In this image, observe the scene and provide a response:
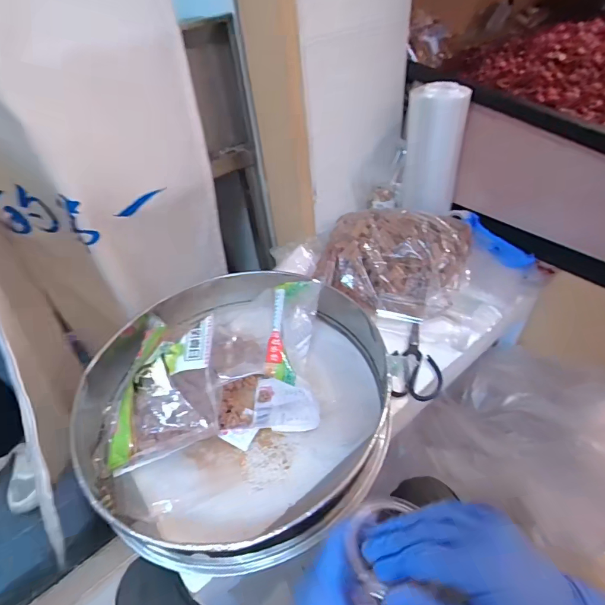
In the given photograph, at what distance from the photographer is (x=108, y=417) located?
0.607m

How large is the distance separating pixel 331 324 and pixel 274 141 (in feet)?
1.304

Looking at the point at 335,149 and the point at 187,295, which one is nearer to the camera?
the point at 187,295

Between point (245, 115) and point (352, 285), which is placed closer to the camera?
point (352, 285)

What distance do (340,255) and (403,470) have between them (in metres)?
0.426

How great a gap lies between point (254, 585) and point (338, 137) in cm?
80.0

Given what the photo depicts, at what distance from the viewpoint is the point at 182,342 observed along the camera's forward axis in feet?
1.835

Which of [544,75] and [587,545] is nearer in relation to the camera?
[587,545]

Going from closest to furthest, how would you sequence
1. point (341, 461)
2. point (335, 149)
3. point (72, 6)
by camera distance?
point (341, 461) < point (72, 6) < point (335, 149)

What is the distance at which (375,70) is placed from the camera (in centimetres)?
75.1

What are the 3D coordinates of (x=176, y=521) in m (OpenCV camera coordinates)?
(-0.162, 0.282, 0.504)

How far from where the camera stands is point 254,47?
712mm

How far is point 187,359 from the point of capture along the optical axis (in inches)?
21.16

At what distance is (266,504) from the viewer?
508 millimetres

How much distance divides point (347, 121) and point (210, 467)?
0.684m

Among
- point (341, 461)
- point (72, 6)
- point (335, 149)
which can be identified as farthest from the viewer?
point (335, 149)

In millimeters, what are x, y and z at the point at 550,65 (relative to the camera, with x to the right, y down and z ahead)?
(448, -429, 708)

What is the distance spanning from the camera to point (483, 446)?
0.709 metres

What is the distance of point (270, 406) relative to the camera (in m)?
0.612

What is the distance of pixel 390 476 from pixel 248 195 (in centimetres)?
71.2

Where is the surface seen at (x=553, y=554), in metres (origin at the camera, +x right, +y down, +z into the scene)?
(0.378, 0.379, 0.589)

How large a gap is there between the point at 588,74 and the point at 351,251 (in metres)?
0.511

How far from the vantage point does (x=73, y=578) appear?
3.130 feet
